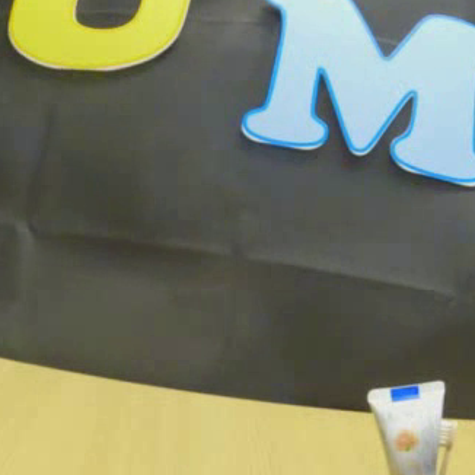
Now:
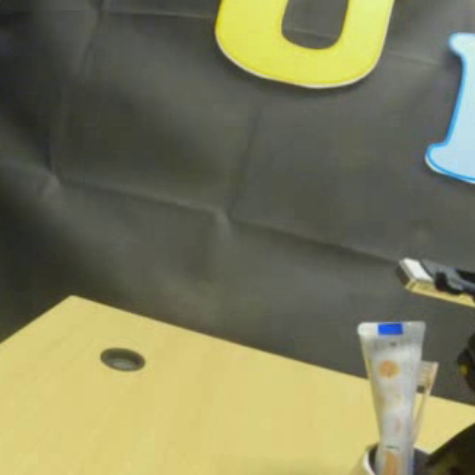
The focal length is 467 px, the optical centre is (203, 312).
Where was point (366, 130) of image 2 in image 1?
[174, 108]
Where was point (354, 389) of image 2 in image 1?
[171, 405]
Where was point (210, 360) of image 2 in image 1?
[5, 389]
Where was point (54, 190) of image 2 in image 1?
out of view
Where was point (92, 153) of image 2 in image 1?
out of view
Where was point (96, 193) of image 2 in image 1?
out of view
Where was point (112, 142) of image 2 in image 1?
out of view
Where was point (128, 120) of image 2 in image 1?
out of view
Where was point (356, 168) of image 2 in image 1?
[161, 151]
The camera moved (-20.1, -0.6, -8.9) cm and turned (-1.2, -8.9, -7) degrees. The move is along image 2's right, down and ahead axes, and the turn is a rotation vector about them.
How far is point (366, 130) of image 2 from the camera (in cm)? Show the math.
Match in image 1: (174, 108)
Lens distortion: too large to triangulate
Depth by eye ≈ 76.2 cm
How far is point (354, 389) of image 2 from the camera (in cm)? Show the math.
Match in image 1: (171, 405)
Lens distortion: too large to triangulate
Depth by eye ≈ 73.9 cm
